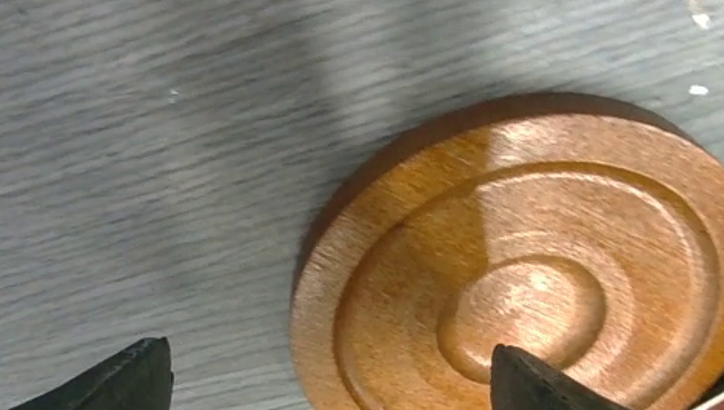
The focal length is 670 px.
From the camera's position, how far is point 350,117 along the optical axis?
138 mm

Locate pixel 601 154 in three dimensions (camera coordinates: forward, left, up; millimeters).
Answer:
(136, -48, 10)

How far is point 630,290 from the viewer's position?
0.507 feet

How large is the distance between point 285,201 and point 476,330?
56mm

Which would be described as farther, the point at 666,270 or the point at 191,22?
the point at 666,270

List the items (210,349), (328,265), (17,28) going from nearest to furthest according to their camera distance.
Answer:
(17,28) < (328,265) < (210,349)

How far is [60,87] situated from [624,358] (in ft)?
0.468

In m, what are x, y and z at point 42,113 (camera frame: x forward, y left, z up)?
(0.132, 0.064, 0.018)

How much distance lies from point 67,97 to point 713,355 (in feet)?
0.522

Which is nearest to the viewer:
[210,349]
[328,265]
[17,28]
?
[17,28]

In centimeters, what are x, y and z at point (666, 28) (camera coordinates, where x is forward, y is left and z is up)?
(13.4, -5.8, 3.4)

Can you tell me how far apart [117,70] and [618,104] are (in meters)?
0.099

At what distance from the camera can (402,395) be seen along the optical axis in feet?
0.546

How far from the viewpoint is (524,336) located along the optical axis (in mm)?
162

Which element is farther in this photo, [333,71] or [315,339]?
[315,339]

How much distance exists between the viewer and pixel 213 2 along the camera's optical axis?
0.409ft

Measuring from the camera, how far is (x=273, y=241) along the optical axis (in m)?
0.151

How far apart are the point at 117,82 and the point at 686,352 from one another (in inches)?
5.67

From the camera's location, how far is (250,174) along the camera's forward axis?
142 mm

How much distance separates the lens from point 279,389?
174 millimetres

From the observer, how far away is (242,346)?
16.6 centimetres

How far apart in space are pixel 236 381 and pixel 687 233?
114mm

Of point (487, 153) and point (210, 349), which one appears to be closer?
point (487, 153)
